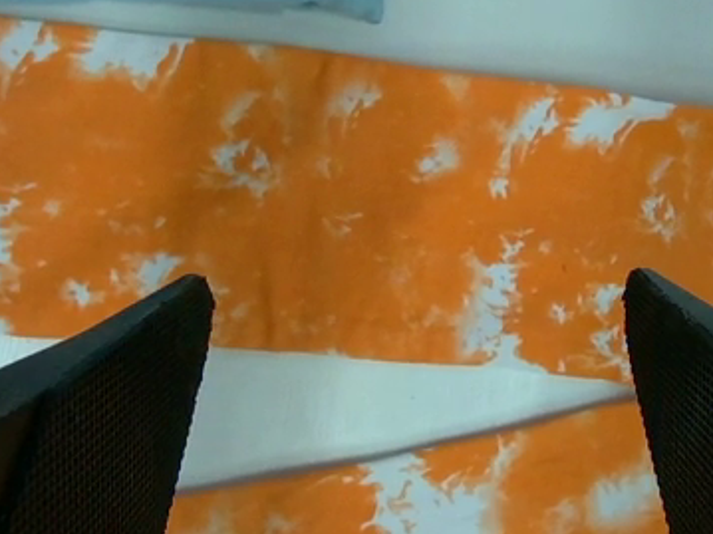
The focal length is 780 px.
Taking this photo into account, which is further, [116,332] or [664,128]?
[664,128]

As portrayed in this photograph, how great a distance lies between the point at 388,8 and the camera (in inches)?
17.68

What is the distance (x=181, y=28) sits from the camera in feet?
1.36

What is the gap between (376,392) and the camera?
0.46 metres

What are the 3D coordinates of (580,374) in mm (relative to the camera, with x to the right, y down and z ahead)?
(147, 70, 506)

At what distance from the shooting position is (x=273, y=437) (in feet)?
1.46

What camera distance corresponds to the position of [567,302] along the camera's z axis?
1.638 ft

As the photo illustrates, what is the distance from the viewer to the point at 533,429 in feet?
1.64

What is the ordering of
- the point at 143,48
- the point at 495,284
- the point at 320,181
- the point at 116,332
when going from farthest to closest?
1. the point at 495,284
2. the point at 320,181
3. the point at 143,48
4. the point at 116,332

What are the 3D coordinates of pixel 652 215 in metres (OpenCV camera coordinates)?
(0.203, -0.035, 0.518)

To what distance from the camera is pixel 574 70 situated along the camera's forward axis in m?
0.49

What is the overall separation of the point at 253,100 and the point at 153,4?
0.07 meters

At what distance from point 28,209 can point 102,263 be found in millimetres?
44

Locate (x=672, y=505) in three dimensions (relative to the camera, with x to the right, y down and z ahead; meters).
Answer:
(0.050, 0.037, 0.122)

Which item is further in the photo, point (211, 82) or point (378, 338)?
point (378, 338)

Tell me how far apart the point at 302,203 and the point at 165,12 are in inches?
4.93

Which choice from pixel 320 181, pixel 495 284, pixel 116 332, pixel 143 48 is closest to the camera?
pixel 116 332

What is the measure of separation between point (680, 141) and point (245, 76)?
299 mm

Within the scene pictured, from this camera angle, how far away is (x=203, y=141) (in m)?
0.42

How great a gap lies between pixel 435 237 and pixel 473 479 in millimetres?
152

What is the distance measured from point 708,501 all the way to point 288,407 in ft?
1.16

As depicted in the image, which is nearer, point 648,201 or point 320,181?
point 320,181

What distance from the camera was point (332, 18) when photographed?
1.441 feet
